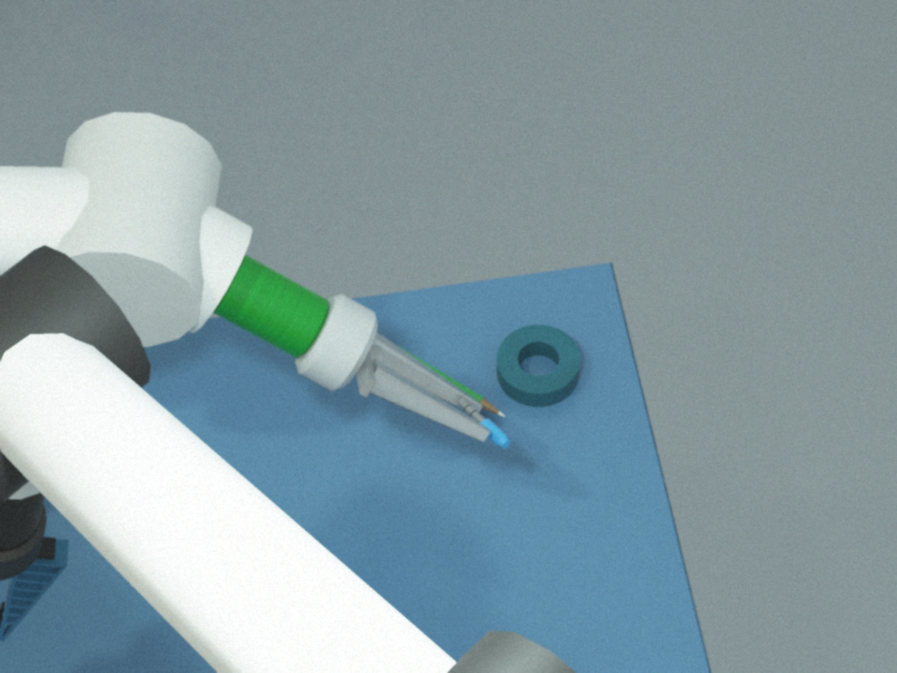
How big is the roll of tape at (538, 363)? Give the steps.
True size: about 6.8 cm
Opposite edges: (538, 324), (538, 407)
Size in pixels = 407 - 324 = 83 px
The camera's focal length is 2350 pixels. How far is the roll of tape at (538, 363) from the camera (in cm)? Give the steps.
Depth = focal length * true size / size in pixels = 2350 * 6.8 / 83 = 192.5 cm
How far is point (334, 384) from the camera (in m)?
1.616
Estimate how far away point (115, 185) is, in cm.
154.6
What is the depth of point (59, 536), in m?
1.752
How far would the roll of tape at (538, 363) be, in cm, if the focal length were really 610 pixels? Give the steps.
Depth = focal length * true size / size in pixels = 610 * 6.8 / 83 = 50.0 cm
